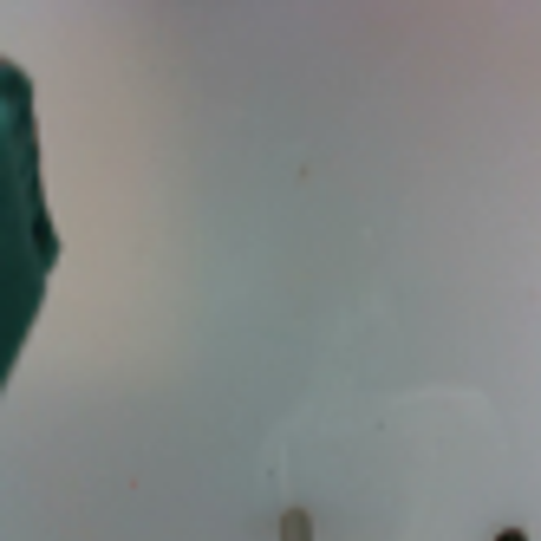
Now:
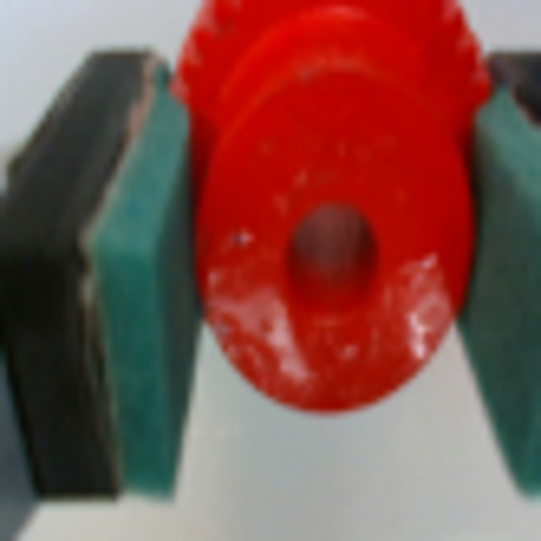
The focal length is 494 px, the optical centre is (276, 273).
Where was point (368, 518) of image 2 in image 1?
out of view
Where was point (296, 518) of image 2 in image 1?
out of view
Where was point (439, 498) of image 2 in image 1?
out of view
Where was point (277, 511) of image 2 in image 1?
out of view
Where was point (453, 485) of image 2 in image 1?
out of view
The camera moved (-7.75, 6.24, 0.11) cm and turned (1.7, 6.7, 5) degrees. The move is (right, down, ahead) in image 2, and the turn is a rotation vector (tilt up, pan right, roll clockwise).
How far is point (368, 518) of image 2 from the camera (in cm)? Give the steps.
Same point in image 1: out of view, so can't triangulate
Estimated depth ≈ 29.9 cm
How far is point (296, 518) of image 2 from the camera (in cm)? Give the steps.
Same point in image 1: out of view, so can't triangulate
Estimated depth ≈ 29.6 cm
